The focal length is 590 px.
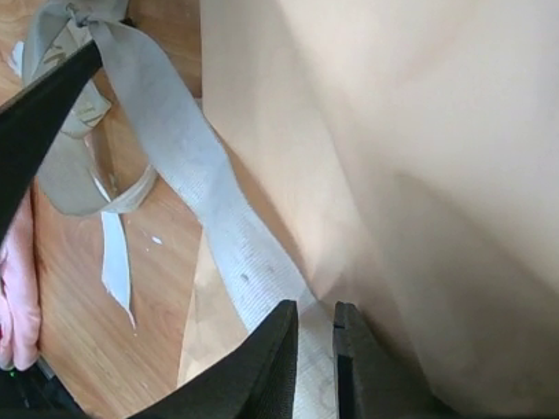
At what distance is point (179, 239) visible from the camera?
0.252 metres

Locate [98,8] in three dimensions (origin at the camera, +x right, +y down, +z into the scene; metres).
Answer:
(-0.062, -0.069, 0.214)

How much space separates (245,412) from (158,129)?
13.9 cm

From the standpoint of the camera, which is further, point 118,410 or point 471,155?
point 118,410

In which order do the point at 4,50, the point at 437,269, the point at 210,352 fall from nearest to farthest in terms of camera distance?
the point at 437,269 < the point at 210,352 < the point at 4,50

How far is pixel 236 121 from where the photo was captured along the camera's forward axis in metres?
0.179

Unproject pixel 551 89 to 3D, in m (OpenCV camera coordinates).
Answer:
(0.051, -0.022, 0.106)

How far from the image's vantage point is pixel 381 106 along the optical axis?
137mm

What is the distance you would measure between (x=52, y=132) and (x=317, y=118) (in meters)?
0.088

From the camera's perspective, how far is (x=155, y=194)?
10.20 inches

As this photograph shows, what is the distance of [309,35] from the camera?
0.148m

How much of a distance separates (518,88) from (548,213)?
25 mm

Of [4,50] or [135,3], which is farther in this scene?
[4,50]

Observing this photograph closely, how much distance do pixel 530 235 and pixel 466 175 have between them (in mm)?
19

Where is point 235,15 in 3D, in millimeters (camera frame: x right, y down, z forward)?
(-12, -53, 168)

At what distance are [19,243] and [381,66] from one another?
351 millimetres

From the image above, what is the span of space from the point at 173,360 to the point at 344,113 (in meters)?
0.188

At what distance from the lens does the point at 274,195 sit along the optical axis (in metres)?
0.173

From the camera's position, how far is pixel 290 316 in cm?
13.1

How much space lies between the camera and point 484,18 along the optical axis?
113 mm

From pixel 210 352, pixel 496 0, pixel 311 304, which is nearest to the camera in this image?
pixel 496 0

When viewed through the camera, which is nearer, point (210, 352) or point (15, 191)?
point (15, 191)

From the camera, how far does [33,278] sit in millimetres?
445
